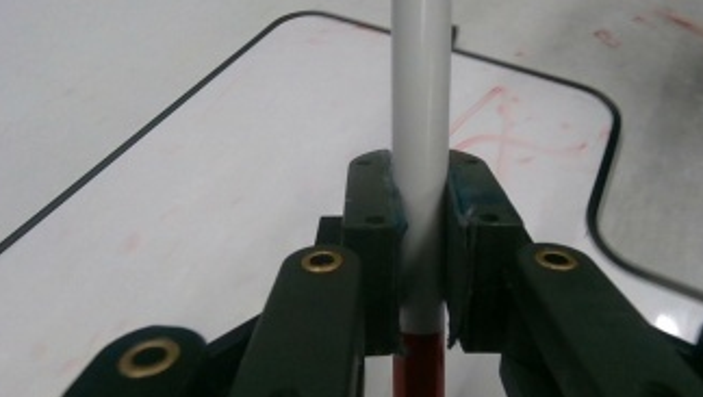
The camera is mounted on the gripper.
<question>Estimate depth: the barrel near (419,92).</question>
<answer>Estimated at 0.075 m.</answer>
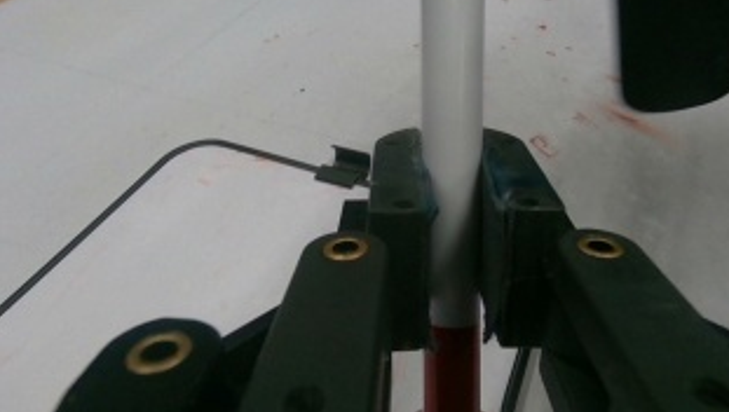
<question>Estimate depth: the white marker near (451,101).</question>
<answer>Estimated at 0.074 m.</answer>
